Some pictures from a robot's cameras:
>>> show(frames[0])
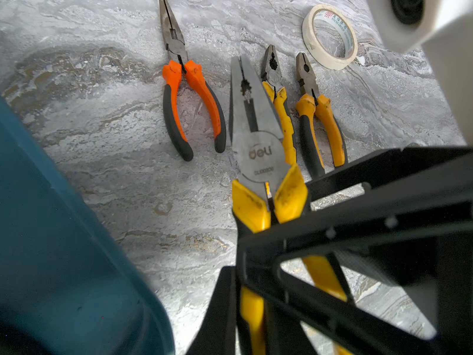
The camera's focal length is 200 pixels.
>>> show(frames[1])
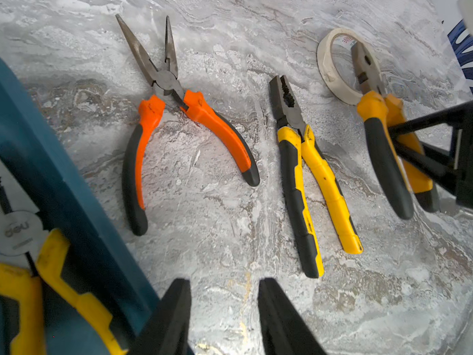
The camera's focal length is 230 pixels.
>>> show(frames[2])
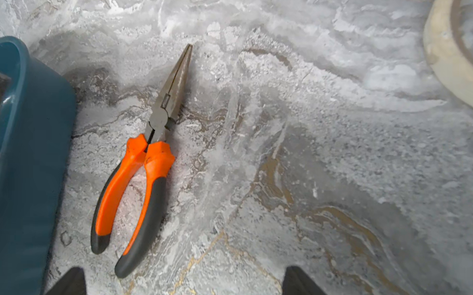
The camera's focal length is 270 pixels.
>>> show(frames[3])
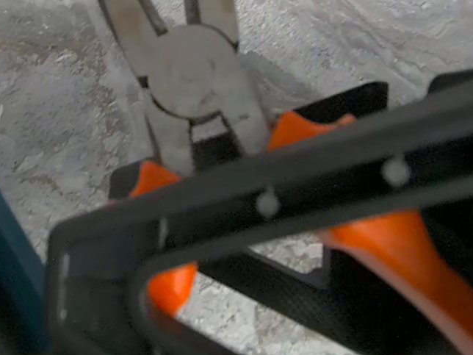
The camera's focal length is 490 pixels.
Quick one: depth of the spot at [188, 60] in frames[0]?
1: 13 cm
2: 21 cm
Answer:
2
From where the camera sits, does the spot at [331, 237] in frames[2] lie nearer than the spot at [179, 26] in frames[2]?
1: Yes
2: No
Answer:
1
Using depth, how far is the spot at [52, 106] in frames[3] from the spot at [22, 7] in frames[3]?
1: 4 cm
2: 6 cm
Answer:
2
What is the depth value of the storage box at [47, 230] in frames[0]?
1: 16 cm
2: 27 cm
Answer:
1
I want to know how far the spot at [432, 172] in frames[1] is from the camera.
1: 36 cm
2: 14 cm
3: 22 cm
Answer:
3
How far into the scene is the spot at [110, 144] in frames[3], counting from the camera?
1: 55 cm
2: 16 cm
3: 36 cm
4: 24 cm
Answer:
4
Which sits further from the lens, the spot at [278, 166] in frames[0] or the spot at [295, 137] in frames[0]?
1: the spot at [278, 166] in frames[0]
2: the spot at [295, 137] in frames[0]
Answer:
2
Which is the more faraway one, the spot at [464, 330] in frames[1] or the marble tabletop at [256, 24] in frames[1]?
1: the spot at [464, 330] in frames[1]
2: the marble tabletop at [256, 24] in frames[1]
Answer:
1
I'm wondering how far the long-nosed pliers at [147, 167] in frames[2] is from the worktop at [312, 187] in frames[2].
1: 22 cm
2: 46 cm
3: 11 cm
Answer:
3
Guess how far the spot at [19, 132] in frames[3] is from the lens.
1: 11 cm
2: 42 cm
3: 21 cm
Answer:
3
